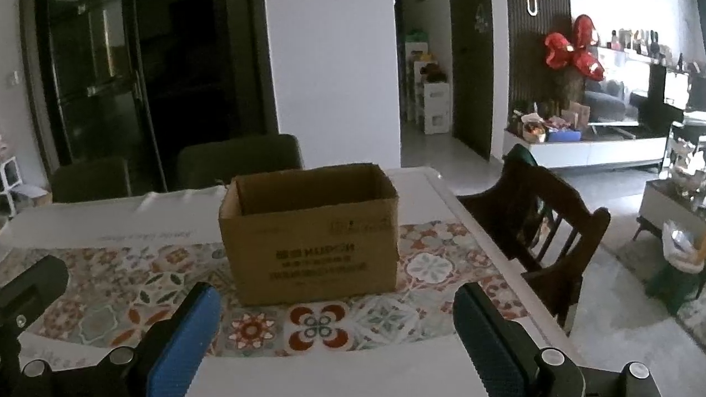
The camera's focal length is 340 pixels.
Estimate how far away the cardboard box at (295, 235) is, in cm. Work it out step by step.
Physical span ≈ 22.6 cm
Endpoints: (224, 244), (397, 224)
Span in the image = √((397 - 224)² + (244 - 224)²) = 174 px
Depth = focal length × physical span / span in the image = 340 × 22.6 / 174 = 44.2 cm
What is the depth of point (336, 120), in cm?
164.4
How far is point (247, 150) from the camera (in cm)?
94.3
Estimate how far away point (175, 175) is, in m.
1.831
